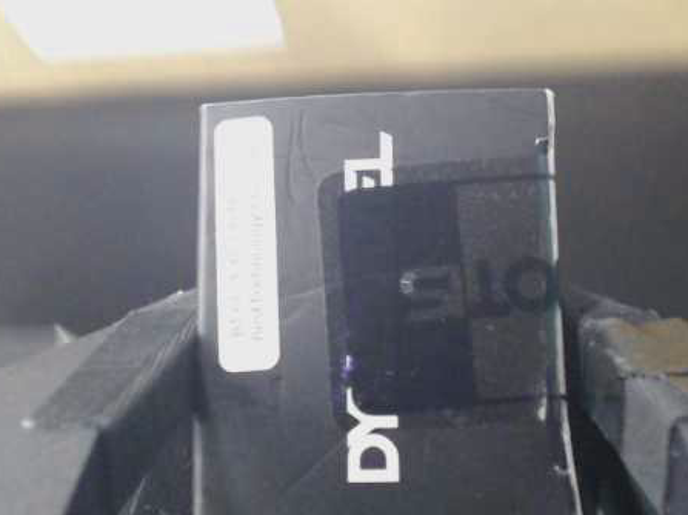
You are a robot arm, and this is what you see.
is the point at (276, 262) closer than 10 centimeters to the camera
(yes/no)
No

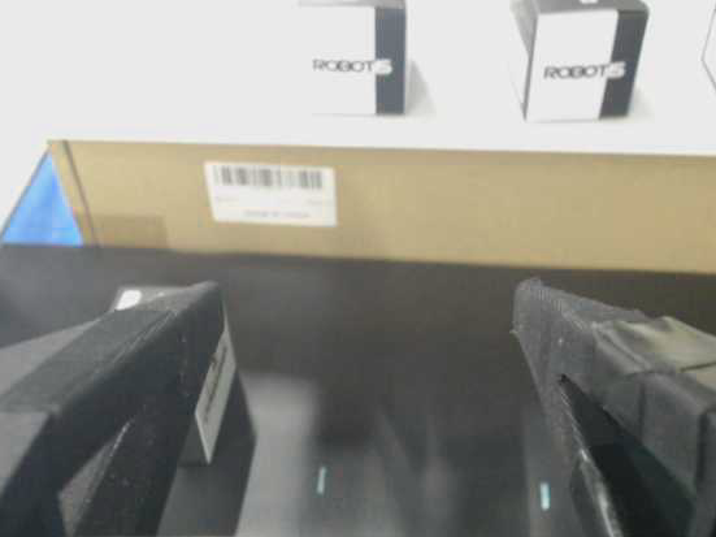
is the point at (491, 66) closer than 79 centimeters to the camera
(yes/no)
Yes

